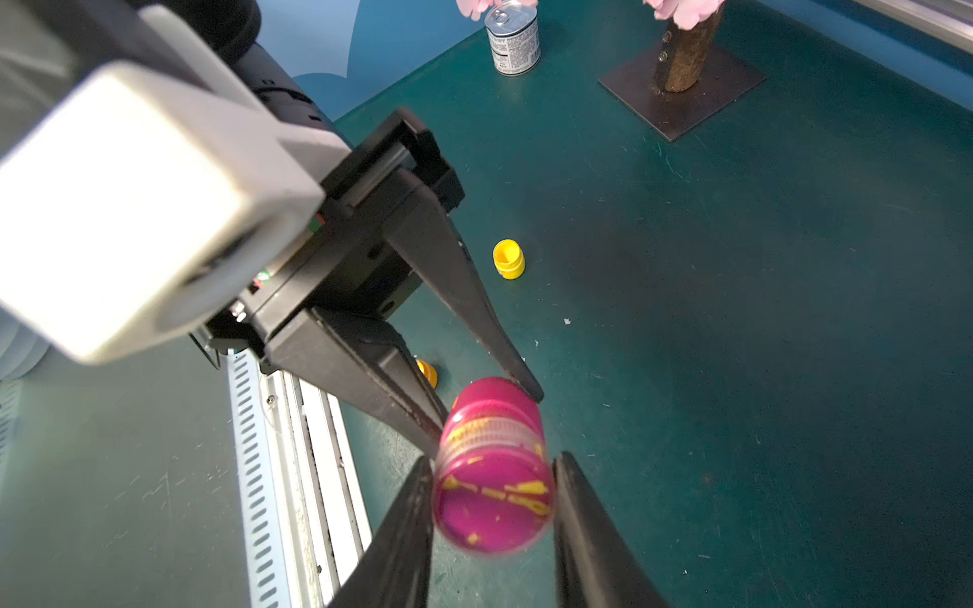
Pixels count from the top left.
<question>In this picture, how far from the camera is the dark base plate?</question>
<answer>approx. 16.9 in</answer>
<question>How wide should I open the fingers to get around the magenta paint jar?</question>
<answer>approx. 1.1 in</answer>
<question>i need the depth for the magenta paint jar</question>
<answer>approx. 3.2 in</answer>
